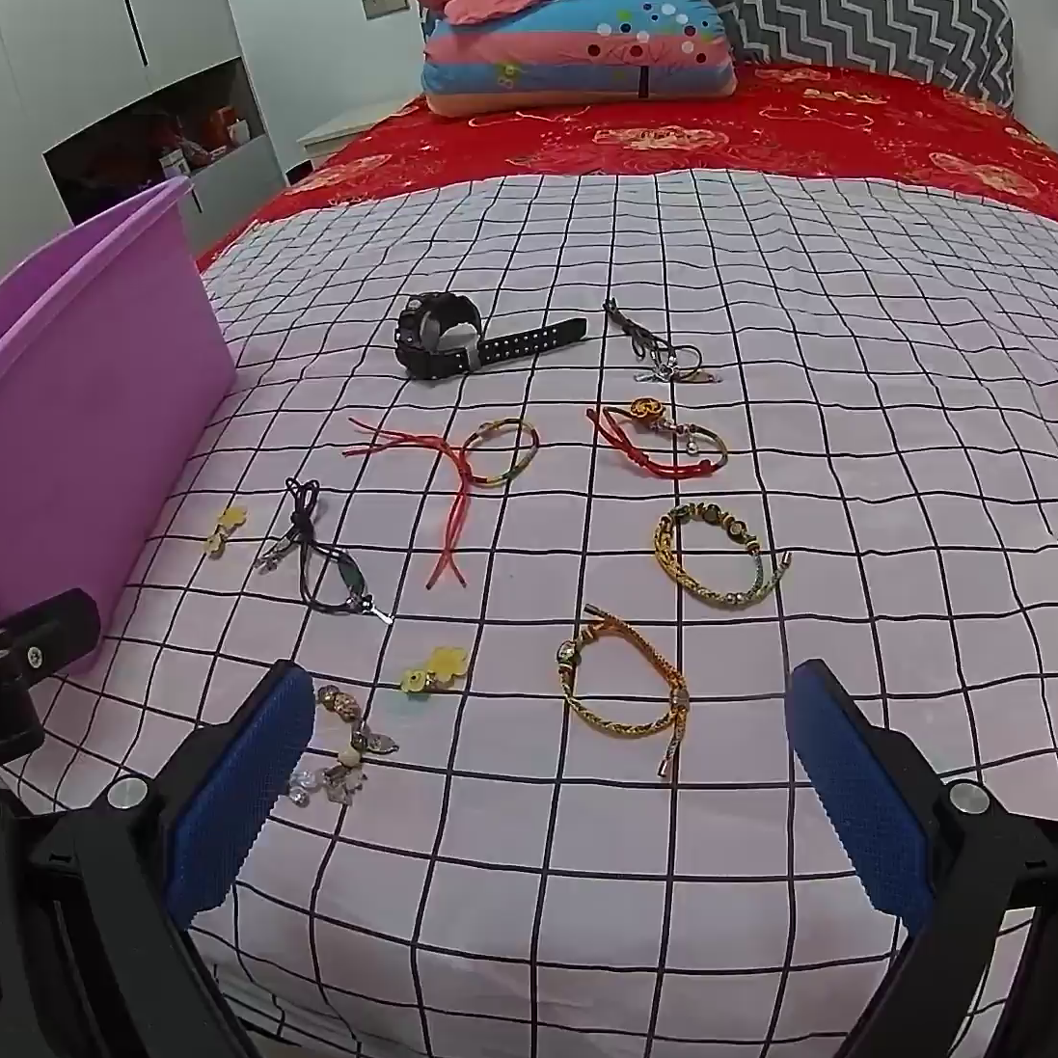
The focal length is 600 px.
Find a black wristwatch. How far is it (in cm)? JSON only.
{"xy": [431, 313], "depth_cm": 41.6}
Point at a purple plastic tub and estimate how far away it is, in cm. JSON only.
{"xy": [45, 474], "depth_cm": 24.7}
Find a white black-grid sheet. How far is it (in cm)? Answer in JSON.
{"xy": [1047, 531], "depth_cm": 25.7}
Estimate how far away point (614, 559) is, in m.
0.293
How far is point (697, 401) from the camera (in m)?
0.362
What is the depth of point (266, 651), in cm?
28.0
